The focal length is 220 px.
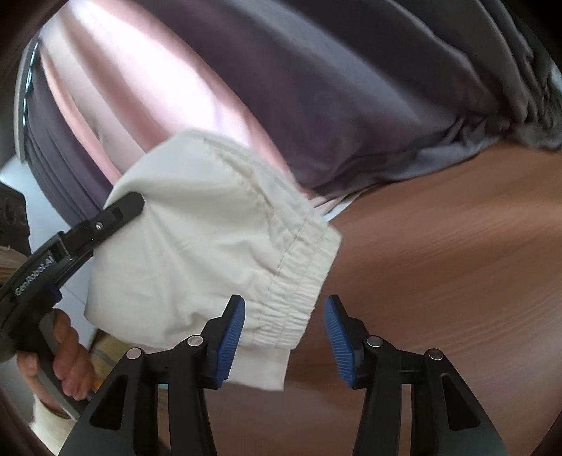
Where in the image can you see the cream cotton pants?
[211, 253]

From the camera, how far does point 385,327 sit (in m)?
0.214

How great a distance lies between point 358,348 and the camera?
0.073 m

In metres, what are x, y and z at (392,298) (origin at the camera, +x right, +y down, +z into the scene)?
(0.129, 0.070, 0.234)

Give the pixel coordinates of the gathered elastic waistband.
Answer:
(299,281)

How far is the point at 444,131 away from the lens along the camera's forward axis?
1.004ft

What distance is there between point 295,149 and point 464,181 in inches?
12.76

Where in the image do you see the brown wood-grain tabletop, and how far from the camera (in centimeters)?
(439,281), 20.4 centimeters

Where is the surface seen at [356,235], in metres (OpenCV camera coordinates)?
(0.120, -0.009, 0.353)

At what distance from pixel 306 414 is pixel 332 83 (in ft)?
1.497

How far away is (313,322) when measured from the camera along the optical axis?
28.5 cm

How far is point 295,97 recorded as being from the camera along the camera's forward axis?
317 mm

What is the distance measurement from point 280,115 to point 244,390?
46.9 centimetres

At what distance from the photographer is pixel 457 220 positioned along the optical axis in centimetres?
23.3

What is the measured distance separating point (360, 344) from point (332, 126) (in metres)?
0.359

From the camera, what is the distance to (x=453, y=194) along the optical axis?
0.869 ft

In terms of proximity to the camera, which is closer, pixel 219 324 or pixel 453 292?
pixel 219 324

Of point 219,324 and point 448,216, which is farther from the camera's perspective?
point 448,216

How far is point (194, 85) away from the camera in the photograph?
0.320 metres
